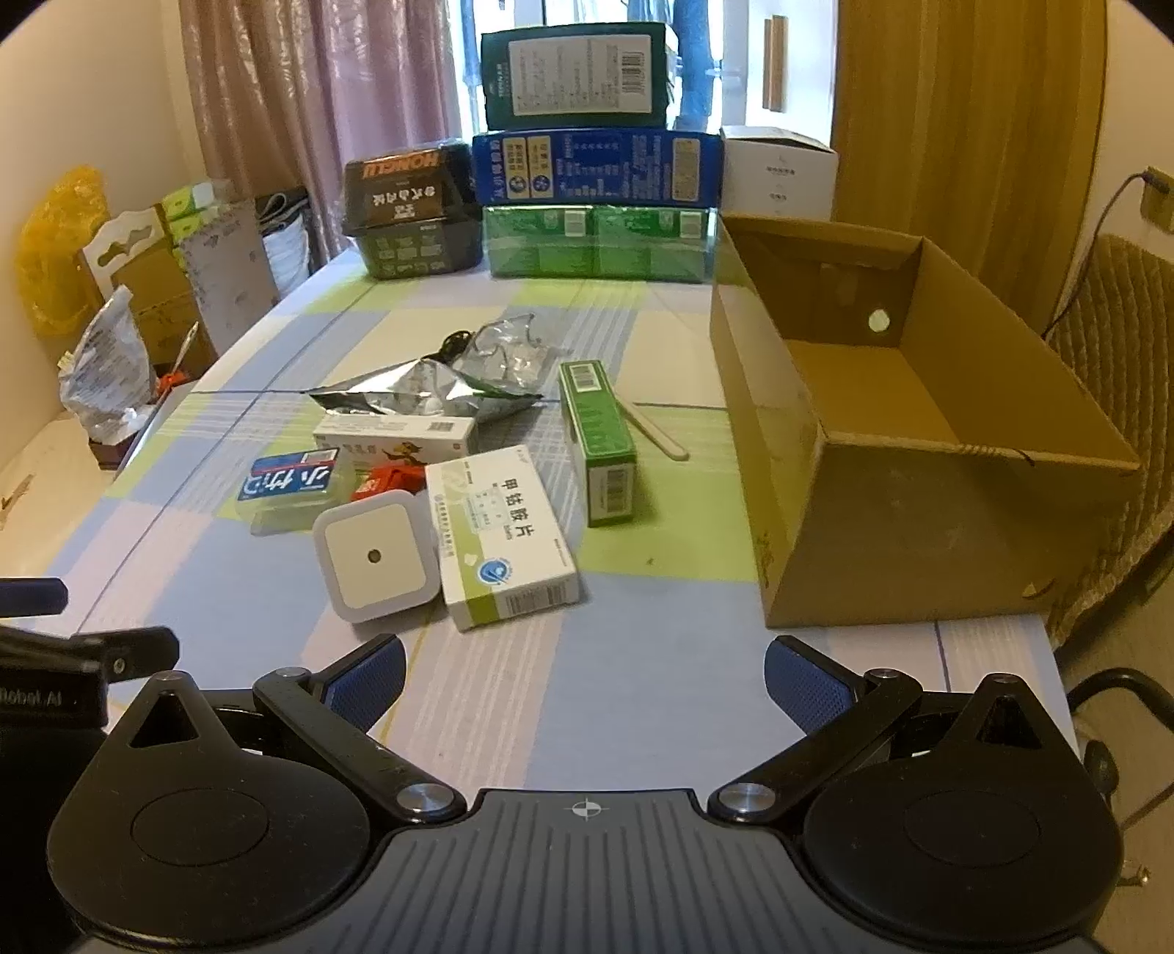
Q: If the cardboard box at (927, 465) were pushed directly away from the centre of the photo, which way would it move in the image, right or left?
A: right
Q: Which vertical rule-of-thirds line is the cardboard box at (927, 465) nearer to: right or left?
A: right
